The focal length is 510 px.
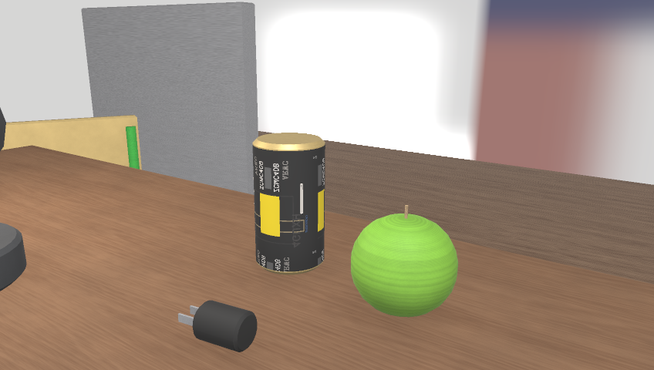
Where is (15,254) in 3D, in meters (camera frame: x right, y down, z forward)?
(-0.273, 0.061, 0.451)

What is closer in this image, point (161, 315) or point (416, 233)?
point (416, 233)

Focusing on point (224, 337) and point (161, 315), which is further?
point (161, 315)

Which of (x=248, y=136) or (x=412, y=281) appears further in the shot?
(x=248, y=136)

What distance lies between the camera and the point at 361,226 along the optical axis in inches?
23.56

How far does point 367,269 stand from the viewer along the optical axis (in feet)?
1.242

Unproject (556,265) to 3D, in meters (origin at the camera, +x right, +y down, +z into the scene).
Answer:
(0.222, 0.078, 0.499)

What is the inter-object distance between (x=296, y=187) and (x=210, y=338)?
150 mm

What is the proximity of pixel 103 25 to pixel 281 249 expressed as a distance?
5.035 ft

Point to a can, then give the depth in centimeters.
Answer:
(289, 202), 45.0 centimeters

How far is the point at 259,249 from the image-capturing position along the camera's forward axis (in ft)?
1.565

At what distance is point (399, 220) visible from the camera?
1.286ft

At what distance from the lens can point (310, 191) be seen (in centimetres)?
45.4

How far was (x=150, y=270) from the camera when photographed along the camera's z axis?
1.570 ft

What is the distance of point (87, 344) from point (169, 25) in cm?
133.9

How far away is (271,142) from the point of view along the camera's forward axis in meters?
0.445

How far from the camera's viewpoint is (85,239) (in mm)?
551

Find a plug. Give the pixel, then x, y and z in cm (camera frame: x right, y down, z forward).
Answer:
[222,324], at (-7.1, 9.5, 34.8)

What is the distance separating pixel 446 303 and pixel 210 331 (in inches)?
7.58
